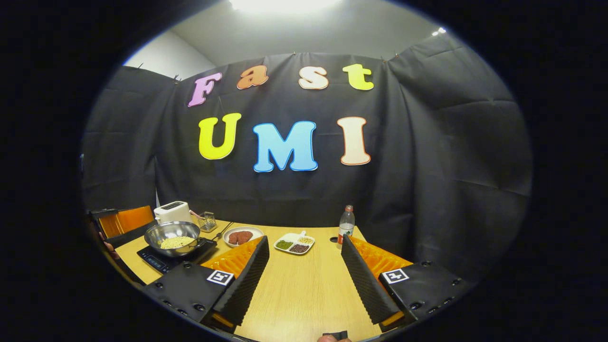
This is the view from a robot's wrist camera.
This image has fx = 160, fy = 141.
Q1. How far away does pixel 387,248 sit from the point where this was shot (cm)? Round it. Leave out the unit.
A1. 74

Q2. Give me the depth of pixel 350,231. (in cm) Round it. Leave out the unit.
A2. 55

Q3. What depth does the camera see pixel 380,101 at (cm)? Round it. Leave out the unit.
A3. 74

